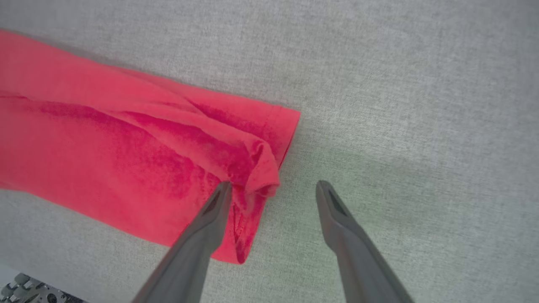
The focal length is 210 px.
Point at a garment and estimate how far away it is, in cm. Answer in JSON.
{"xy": [124, 140], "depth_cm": 14.4}
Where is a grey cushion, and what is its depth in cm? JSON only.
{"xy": [406, 75], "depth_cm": 13.5}
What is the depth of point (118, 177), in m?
0.15
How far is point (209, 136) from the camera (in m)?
0.13
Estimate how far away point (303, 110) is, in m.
0.14
